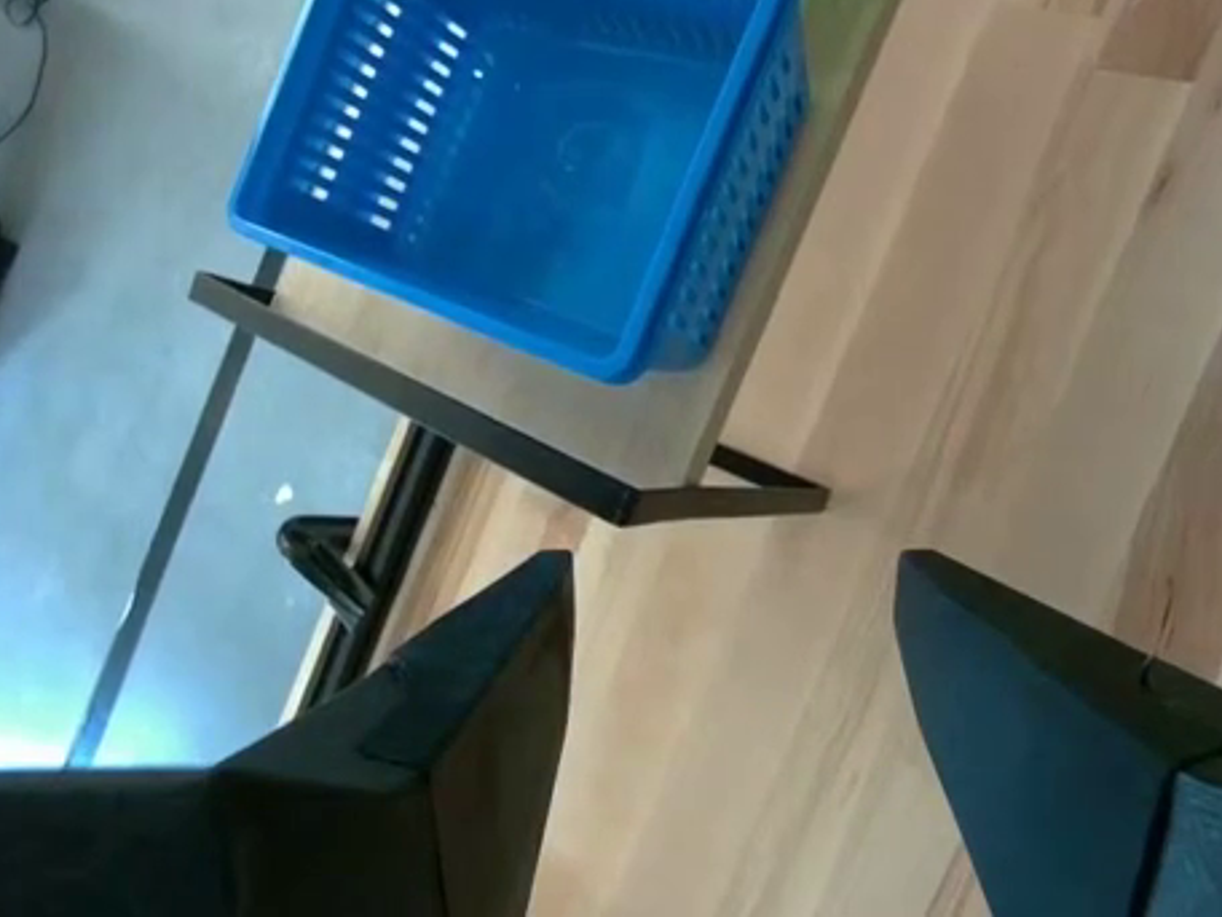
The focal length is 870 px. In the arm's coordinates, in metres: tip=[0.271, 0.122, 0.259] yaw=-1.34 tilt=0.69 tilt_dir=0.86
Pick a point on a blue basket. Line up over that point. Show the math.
Blue basket: pixel (531, 138)
Where the gripper would land: (995, 606)
Error right in the image ≈ -0.115 m
Error up in the image ≈ 0.150 m
Image right, in the arm's axes = (cos(yaw), sin(yaw)) = (cos(-1.34), sin(-1.34)) = (0.229, -0.973)
Image up, in the arm's axes = (-sin(yaw), cos(yaw)) = (0.973, 0.229)
Move = error right · image right + error up · image up = -0.115 · (0.229, -0.973) + 0.150 · (0.973, 0.229) = (0.120, 0.146) m
Goal = tip + move = (0.271, 0.122) + (0.120, 0.146) = (0.391, 0.268) m
Length of the move = √(0.120² + 0.146²) = 0.189 m
Lined up before moving (within 0.02 m)? 0.189 ≥ 0.02, so no
